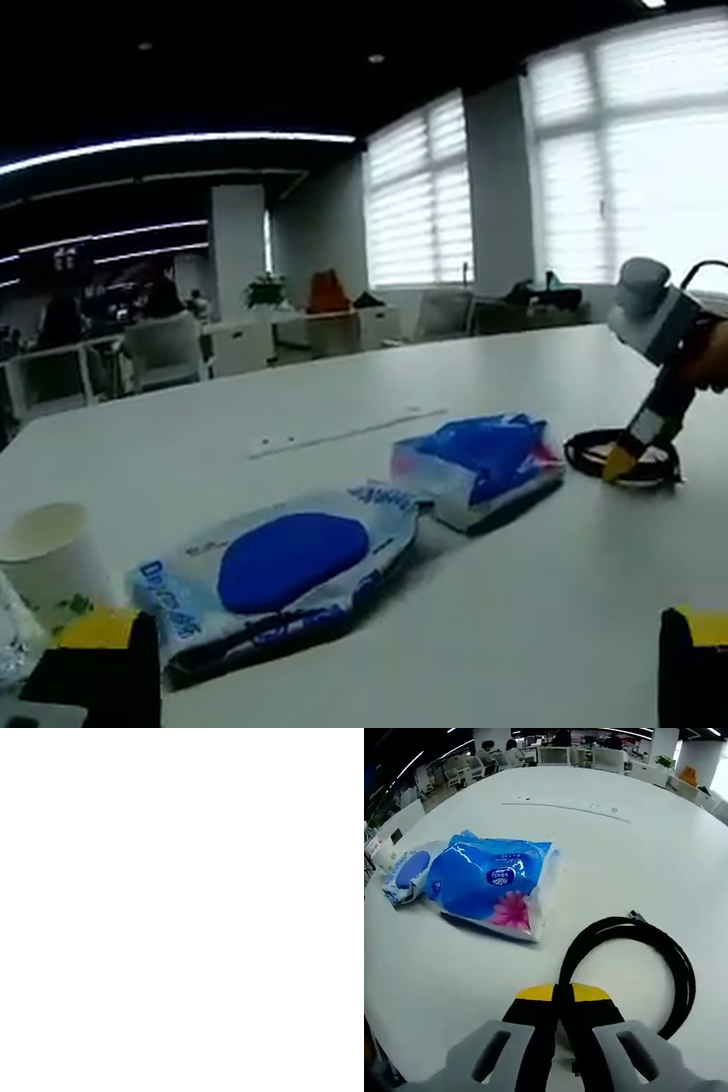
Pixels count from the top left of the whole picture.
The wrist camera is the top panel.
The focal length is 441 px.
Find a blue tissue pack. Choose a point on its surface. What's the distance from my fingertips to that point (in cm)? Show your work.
Where the fingertips would meet: pixel (411, 579), depth ≈ 12.4 cm
Blue tissue pack: pixel (485, 458), depth ≈ 35.0 cm
Forward = object depth - fingertip depth = 35.0 - 12.4 = 22.6 cm
Right of the fingertips ≈ 5.5 cm
Down from the fingertips ≈ -1.2 cm
Straight-line distance = √(forward² + right² + down²) = √(22.6² + 5.5² + (-1.2)²) = 23.3 cm
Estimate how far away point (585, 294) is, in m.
2.736
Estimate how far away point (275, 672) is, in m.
0.198
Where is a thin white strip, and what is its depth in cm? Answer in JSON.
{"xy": [344, 431], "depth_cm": 58.6}
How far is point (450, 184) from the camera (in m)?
3.587
